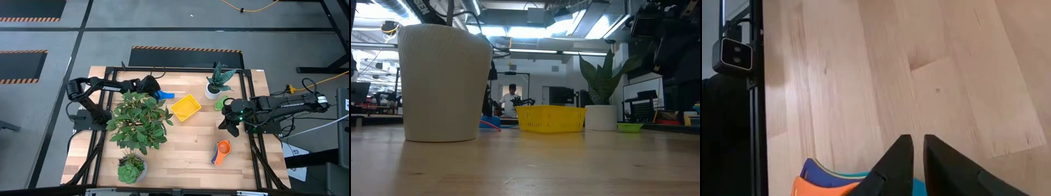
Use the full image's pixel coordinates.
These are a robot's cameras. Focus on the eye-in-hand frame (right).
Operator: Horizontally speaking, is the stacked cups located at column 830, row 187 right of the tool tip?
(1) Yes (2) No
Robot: 2
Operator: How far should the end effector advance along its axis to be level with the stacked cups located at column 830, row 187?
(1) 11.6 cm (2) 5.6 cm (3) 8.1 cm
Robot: 3
